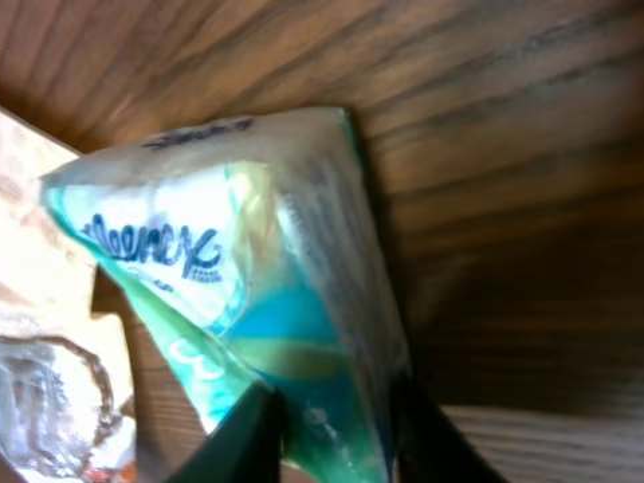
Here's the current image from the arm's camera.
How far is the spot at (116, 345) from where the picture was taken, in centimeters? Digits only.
15.6

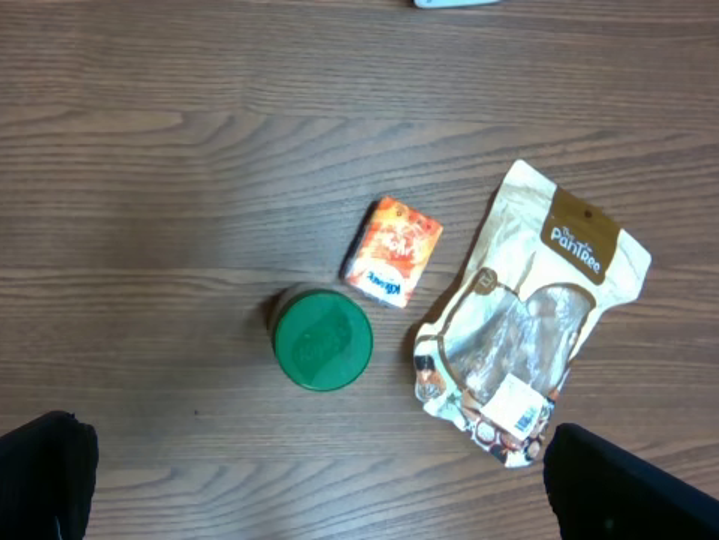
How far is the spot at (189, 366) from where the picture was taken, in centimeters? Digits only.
38.0

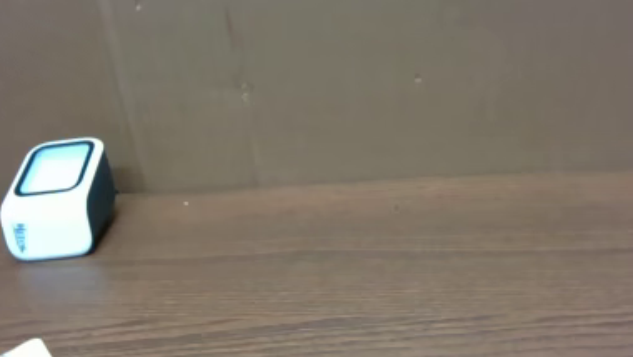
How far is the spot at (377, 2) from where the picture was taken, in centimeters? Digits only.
55.5

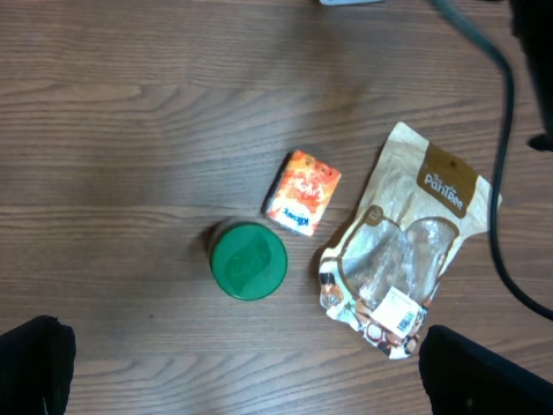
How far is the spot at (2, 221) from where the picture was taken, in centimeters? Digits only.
34.8

